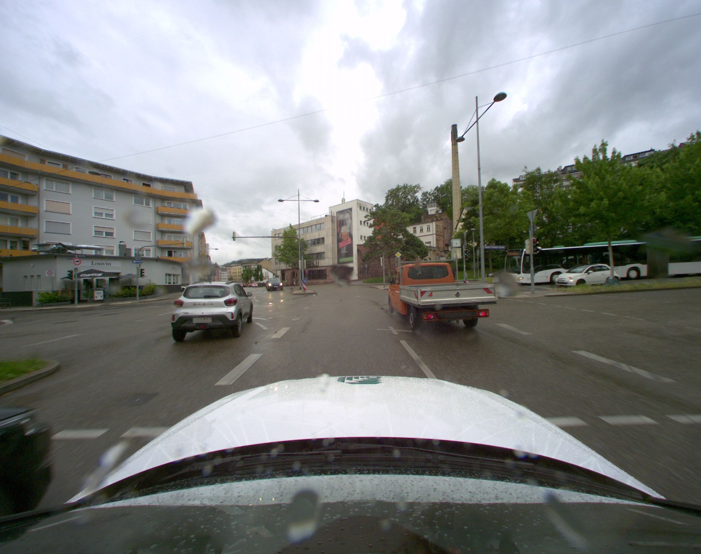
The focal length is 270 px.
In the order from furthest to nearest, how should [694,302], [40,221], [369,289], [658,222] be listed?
[40,221], [658,222], [369,289], [694,302]

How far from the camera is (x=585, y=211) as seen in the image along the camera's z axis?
1456 centimetres

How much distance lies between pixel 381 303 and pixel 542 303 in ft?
23.9

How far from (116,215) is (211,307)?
48.6 metres

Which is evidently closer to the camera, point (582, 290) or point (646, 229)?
point (582, 290)

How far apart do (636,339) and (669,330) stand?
165 cm

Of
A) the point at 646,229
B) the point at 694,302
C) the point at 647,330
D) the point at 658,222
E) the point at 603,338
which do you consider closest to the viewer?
the point at 603,338

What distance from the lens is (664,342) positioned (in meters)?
5.31

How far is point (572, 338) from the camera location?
5.83m

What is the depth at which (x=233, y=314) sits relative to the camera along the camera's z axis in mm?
6639

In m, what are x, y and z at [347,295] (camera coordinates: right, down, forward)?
(-0.19, 1.36, 20.15)

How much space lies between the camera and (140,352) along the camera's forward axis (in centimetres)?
589

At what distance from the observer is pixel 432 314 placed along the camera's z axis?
6.24 m

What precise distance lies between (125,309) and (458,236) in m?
41.8

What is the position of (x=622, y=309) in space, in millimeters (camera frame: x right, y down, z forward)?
(9397, 1106, 8984)

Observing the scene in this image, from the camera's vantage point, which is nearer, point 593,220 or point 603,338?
point 603,338

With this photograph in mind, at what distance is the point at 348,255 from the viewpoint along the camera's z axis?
187 feet

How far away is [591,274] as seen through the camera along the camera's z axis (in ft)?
56.6

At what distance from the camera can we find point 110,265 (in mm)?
28237

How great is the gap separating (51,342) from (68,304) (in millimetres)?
24352

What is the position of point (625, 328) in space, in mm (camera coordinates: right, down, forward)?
(7034, 1298, 6655)

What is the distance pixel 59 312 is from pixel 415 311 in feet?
114

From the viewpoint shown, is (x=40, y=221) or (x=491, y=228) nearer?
(x=491, y=228)
